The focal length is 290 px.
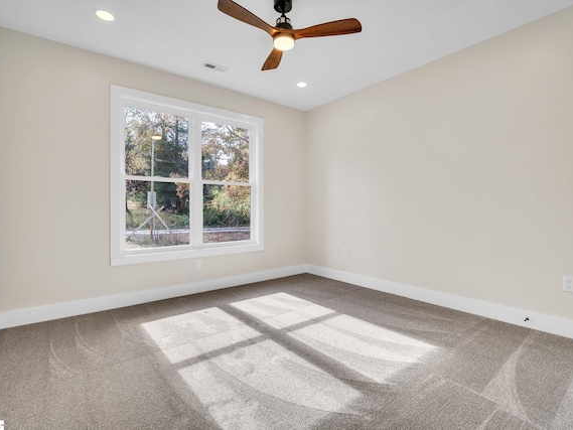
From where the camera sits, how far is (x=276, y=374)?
1986 millimetres

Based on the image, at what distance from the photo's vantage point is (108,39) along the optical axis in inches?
118

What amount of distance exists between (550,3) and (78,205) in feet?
15.5

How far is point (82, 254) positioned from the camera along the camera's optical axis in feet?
10.4

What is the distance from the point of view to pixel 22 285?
2.90 m

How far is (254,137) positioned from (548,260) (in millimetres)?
3865

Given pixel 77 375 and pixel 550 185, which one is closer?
pixel 77 375

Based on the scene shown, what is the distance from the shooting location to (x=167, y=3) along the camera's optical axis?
2467mm

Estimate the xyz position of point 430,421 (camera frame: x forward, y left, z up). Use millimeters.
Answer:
(1509, -755, -1079)

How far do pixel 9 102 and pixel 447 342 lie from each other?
4.47 metres

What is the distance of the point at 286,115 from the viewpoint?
489cm

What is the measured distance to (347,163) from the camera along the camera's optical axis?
14.3 ft

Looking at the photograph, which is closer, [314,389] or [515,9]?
[314,389]

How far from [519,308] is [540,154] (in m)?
1.43

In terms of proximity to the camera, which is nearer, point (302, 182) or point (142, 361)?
point (142, 361)

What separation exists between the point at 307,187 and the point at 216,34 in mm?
2767

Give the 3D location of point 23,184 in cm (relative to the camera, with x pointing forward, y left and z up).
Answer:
(291, 251, 29)

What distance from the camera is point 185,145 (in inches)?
157

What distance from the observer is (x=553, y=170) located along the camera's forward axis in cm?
249

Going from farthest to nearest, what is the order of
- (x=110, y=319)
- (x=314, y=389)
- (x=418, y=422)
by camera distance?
(x=110, y=319), (x=314, y=389), (x=418, y=422)

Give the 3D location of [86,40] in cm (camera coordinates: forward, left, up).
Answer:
(303, 201, 175)

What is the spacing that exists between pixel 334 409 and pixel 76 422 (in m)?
1.36

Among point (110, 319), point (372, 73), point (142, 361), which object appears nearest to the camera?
point (142, 361)
